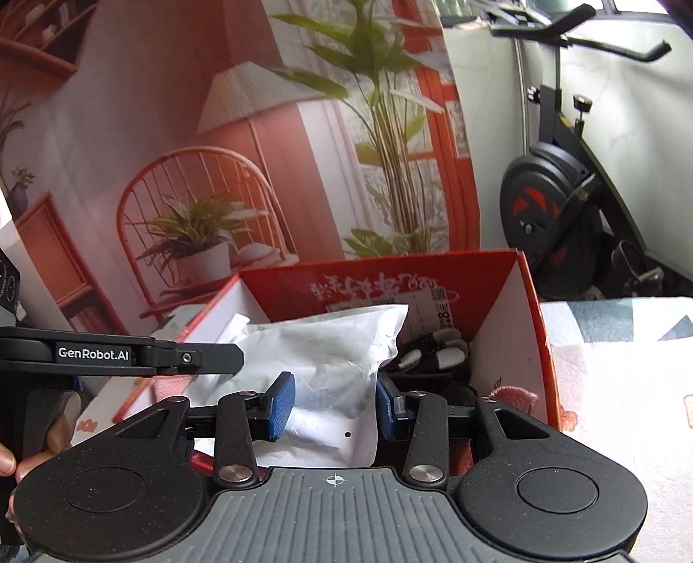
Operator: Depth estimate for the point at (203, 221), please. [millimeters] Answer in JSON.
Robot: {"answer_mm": 700}
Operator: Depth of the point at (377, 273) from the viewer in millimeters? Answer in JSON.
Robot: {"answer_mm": 307}
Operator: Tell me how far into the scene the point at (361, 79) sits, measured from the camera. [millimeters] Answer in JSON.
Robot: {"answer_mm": 580}
